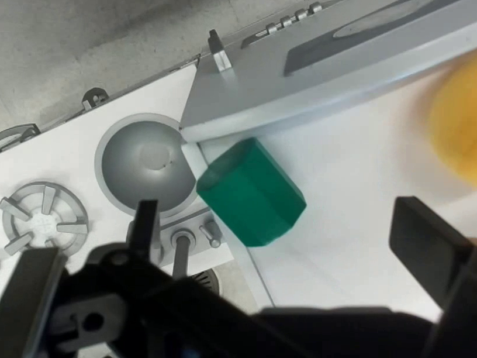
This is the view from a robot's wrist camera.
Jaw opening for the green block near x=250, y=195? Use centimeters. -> The green block near x=250, y=195: about 5.0cm.
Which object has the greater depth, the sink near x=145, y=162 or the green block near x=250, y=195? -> The sink is the more distant one.
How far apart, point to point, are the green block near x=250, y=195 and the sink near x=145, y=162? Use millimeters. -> Roughly 469mm in a straight line.
